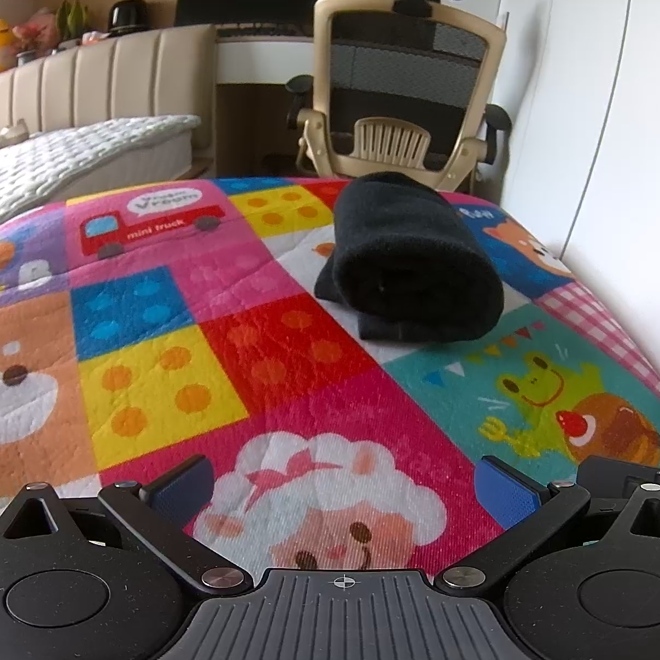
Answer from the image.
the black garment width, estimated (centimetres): 11.7
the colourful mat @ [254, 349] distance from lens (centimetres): 27.2
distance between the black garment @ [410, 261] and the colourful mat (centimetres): 11.8
